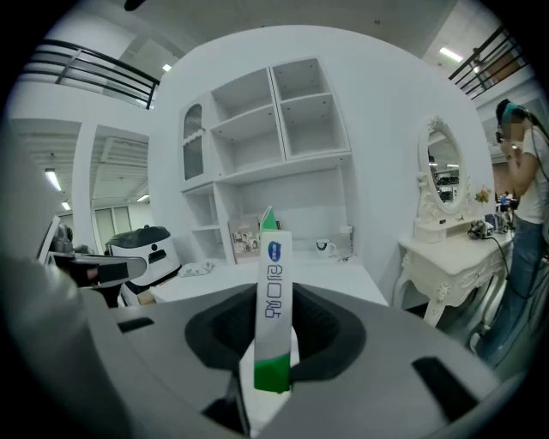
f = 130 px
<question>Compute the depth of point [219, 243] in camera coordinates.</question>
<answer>1017 millimetres.</answer>
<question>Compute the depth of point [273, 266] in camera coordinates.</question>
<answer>92 millimetres.</answer>
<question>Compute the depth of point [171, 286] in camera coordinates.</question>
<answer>525 millimetres.</answer>
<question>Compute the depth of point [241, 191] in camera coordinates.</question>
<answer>912 millimetres.</answer>
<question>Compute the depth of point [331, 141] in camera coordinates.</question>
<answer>701 millimetres.</answer>
